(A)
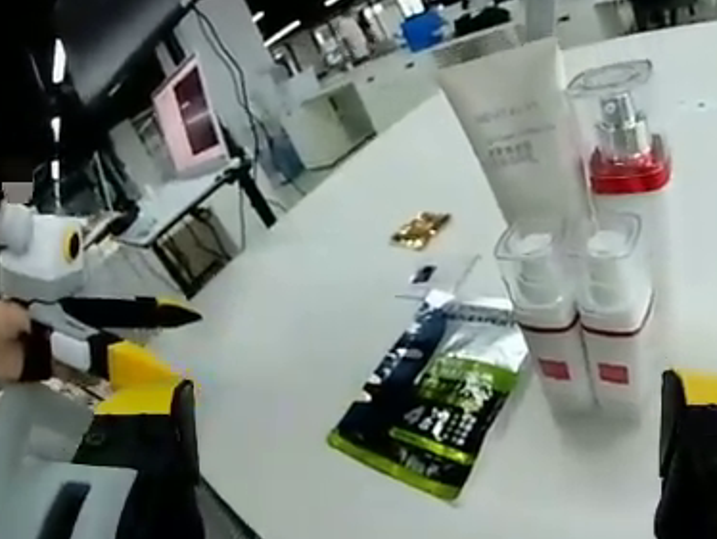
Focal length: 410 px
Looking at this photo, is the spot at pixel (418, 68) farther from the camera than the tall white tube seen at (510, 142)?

yes

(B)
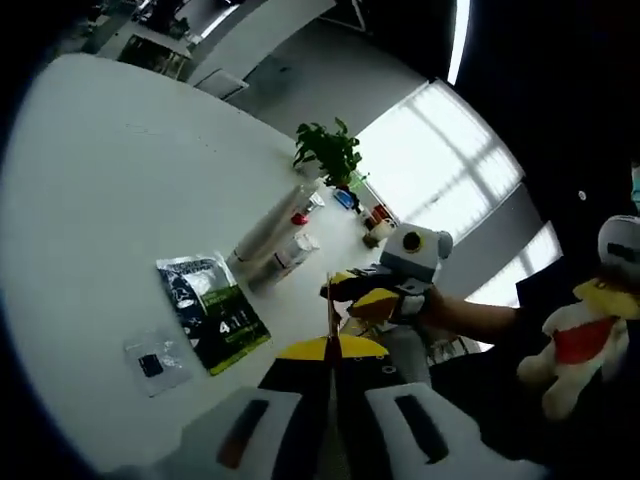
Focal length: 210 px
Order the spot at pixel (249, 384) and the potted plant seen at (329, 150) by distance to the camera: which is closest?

spot at pixel (249, 384)

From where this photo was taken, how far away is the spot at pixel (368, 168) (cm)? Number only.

246

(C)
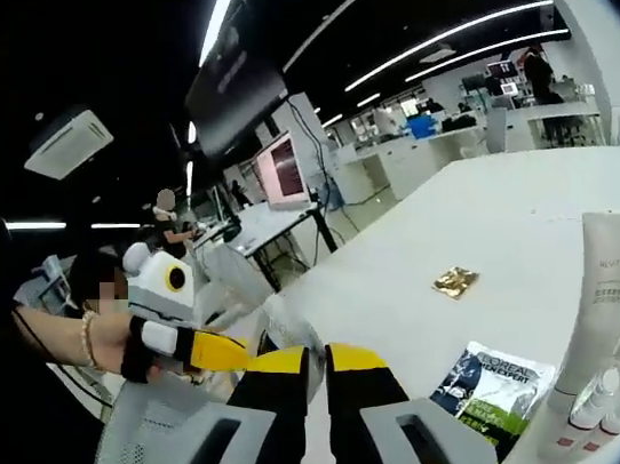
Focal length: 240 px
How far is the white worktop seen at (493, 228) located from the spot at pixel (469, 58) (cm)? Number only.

509

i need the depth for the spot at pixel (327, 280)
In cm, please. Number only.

55

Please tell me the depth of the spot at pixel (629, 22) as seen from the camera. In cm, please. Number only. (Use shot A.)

195

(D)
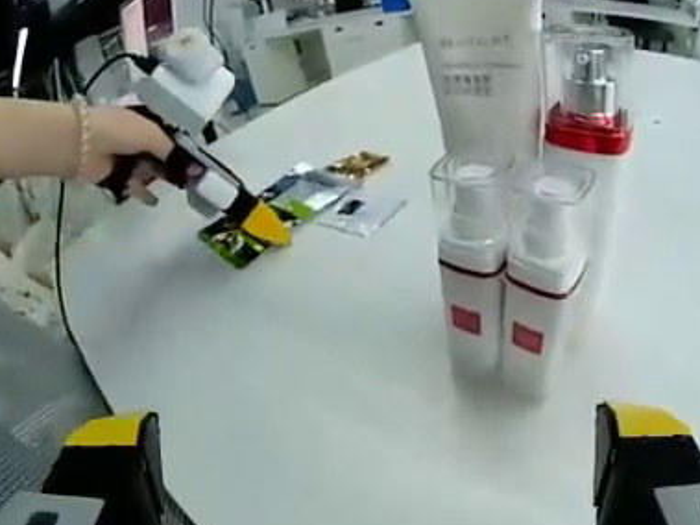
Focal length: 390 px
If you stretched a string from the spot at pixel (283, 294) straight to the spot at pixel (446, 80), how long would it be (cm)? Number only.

20

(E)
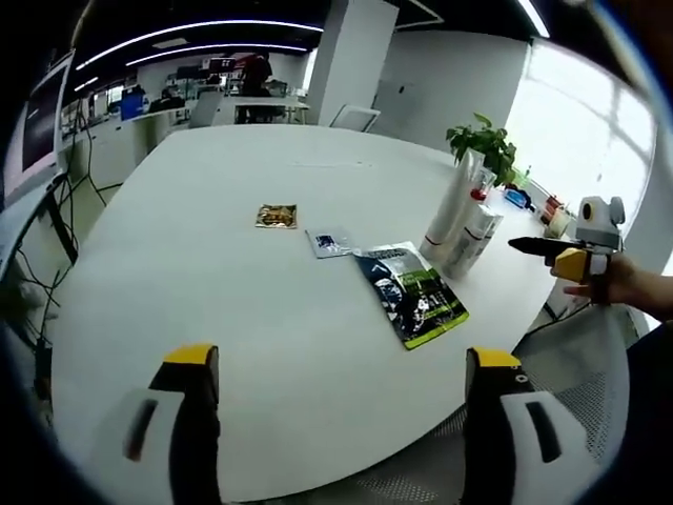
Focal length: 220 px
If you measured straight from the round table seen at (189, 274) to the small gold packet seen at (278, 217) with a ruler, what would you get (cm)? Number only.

17

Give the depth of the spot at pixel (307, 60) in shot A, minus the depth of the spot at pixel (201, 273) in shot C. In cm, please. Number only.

293

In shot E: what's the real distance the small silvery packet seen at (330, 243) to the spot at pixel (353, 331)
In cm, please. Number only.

14

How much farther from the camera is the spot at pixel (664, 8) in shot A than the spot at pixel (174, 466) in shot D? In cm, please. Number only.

155

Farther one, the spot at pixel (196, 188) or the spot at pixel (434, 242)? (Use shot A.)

spot at pixel (196, 188)

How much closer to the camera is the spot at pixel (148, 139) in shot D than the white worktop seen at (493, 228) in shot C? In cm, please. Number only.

13

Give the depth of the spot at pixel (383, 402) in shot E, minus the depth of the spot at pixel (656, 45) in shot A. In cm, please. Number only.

-43

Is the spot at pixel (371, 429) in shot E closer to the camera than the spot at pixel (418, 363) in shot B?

yes

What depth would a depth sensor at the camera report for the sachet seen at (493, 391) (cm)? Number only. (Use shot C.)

15

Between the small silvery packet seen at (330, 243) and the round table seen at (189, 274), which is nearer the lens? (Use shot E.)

round table

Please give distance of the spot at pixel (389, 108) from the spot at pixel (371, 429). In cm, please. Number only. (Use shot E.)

376

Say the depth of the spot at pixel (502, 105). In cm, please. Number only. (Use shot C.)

233

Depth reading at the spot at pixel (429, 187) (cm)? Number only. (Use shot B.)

223

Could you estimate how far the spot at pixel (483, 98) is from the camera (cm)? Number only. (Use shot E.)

174

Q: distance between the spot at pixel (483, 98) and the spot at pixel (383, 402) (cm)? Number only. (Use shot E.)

298

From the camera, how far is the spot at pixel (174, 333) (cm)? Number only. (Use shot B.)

18

